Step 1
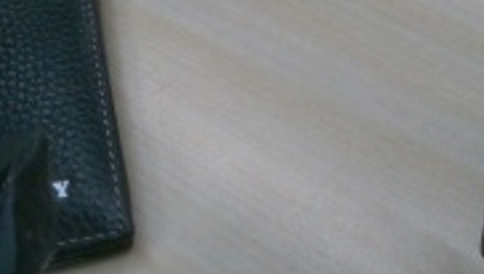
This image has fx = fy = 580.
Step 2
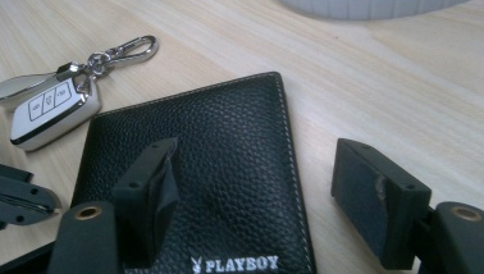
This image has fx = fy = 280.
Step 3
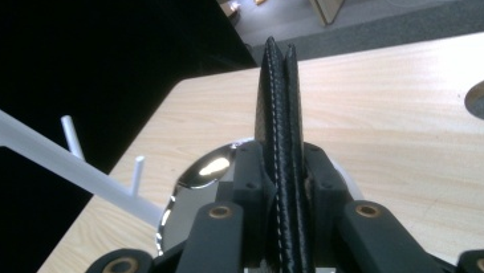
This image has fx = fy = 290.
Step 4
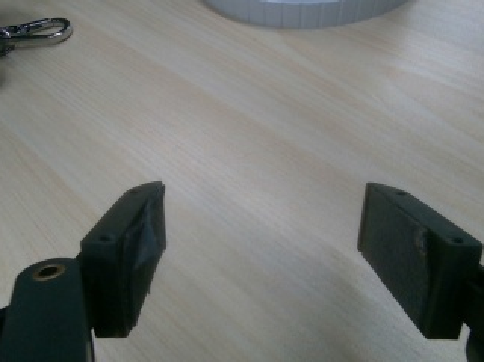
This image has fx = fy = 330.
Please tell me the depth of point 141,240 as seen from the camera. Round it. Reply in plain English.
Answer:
Point 141,240 sits about 8 cm away.
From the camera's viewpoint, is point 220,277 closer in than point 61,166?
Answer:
yes
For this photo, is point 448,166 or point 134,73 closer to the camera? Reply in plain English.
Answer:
Point 448,166 is the nearer one.
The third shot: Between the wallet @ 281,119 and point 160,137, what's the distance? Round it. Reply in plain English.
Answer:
About 43 cm apart.
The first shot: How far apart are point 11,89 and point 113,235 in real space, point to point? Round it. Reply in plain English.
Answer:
I get 5 cm.
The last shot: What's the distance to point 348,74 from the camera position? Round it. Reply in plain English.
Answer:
I'd say 17 cm.
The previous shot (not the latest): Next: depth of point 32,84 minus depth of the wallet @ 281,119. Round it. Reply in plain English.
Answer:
My estimate is 69 cm.
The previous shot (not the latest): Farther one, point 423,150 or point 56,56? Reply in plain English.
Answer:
My answer is point 56,56.
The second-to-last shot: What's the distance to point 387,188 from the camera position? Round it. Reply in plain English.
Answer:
Its depth is about 23 cm.
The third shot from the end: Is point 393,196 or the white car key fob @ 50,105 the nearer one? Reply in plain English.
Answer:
The closer one is point 393,196.
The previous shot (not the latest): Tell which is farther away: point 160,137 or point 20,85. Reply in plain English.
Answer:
Point 20,85 is further.
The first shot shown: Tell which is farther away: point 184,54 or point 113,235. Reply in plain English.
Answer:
point 184,54
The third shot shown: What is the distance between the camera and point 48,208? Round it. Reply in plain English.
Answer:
Maybe 77 cm.
